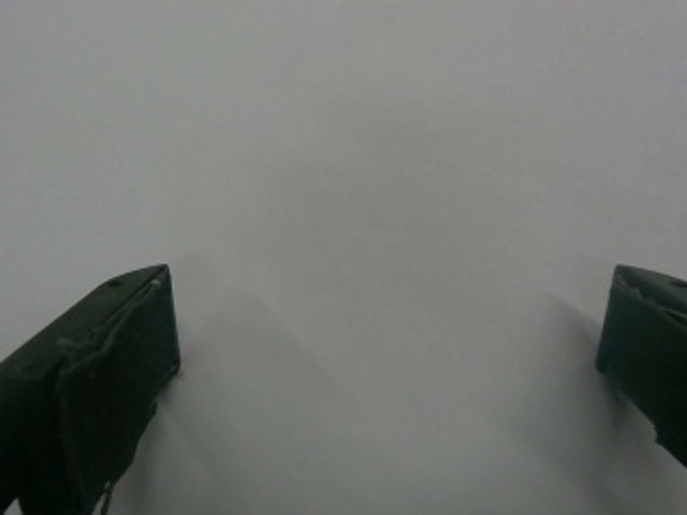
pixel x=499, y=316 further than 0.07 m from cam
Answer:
Yes
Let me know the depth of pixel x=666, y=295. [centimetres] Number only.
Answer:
7.0
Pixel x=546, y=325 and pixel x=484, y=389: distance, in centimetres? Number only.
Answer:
2.1
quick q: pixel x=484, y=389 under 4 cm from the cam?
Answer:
No
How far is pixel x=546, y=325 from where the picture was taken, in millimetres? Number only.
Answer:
104
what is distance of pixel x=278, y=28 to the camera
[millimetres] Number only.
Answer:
151
